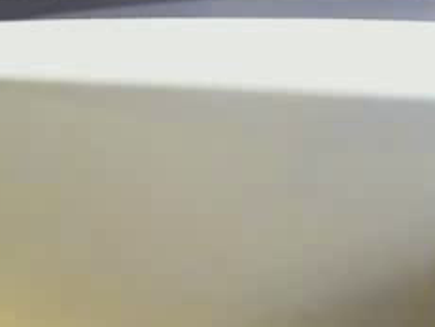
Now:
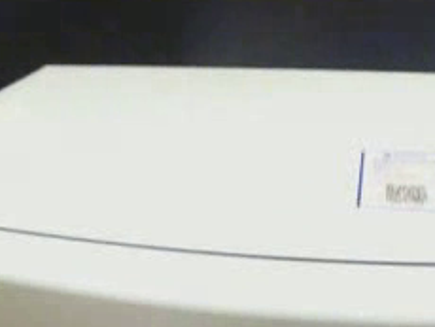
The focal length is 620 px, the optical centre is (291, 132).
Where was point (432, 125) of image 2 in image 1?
out of view
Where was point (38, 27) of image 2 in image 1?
out of view
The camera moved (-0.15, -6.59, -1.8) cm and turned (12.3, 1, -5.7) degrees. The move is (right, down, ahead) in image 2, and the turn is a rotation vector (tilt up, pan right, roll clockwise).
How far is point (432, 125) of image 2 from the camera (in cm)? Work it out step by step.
In image 1: out of view, so can't triangulate
Estimated depth ≈ 31.9 cm
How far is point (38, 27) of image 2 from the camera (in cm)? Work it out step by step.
In image 1: out of view, so can't triangulate
Estimated depth ≈ 69.9 cm
